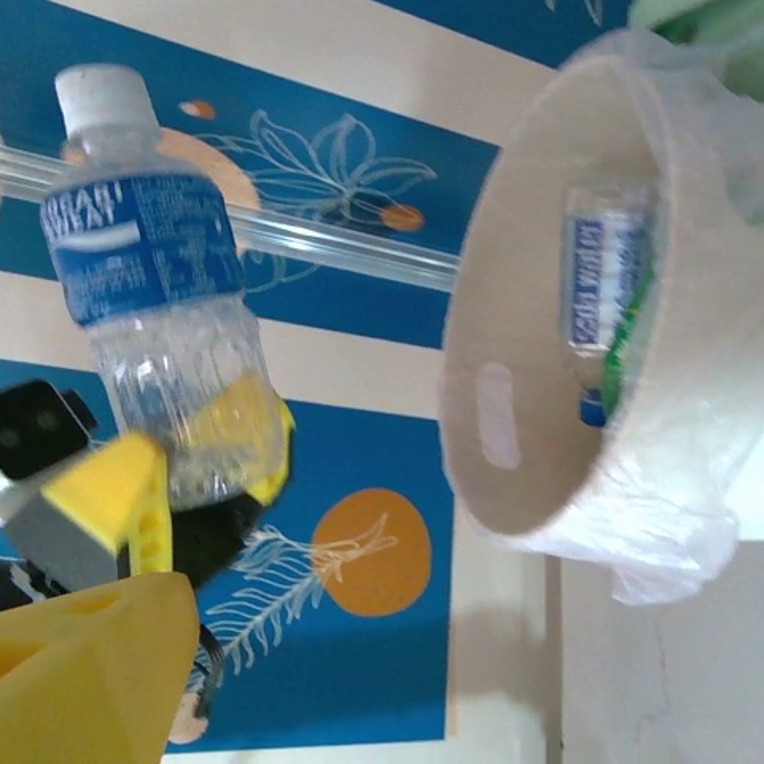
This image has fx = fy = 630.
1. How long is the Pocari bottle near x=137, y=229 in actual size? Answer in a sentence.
The maximum extent of the Pocari bottle near x=137, y=229 is roughly 17 centimetres.
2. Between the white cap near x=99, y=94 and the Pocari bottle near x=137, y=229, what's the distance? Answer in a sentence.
distance from the white cap near x=99, y=94 to the Pocari bottle near x=137, y=229 is roughly 6 centimetres
